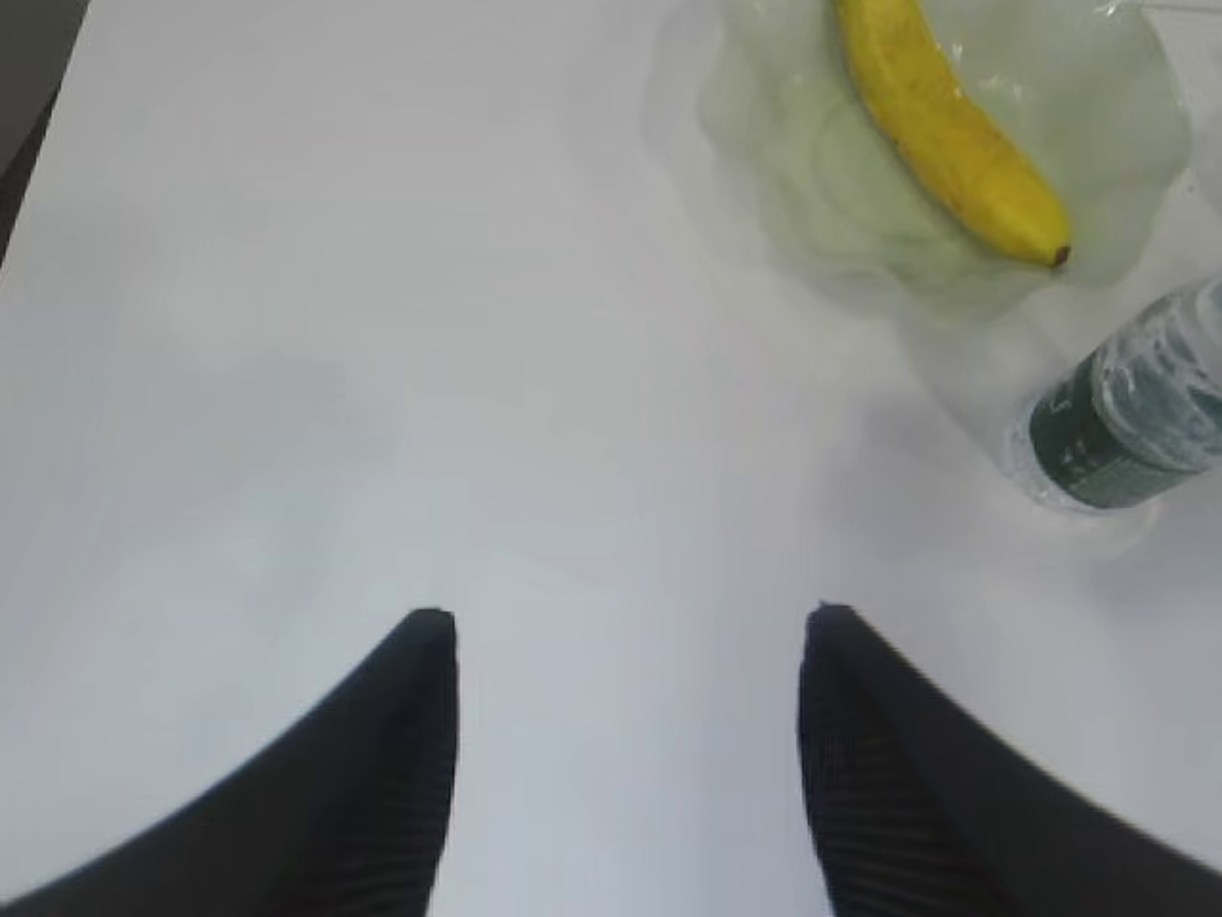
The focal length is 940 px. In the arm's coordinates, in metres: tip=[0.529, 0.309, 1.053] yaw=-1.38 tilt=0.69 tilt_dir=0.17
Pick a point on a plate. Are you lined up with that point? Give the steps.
Plate: at (1127, 115)
Going straight down, the gripper lands at: (603, 723)
Error right in the picture ≈ 0.236 m
Error up in the picture ≈ 0.269 m
Picture right, in the arm's axes = (cos(yaw), sin(yaw)) = (cos(-1.38), sin(-1.38)) = (0.190, -0.982)
Picture up, in the arm's axes = (-sin(yaw), cos(yaw)) = (0.982, 0.190)
Move = error right · picture right + error up · picture up = 0.236 · (0.190, -0.982) + 0.269 · (0.982, 0.190) = (0.309, -0.181) m
New position = tip + move = (0.529, 0.309) + (0.309, -0.181) = (0.838, 0.128) m
Length of the move = √(0.309² + (-0.181)²) = 0.358 m
Lined up (within 0.02 m)? 0.358 ≥ 0.02, so no
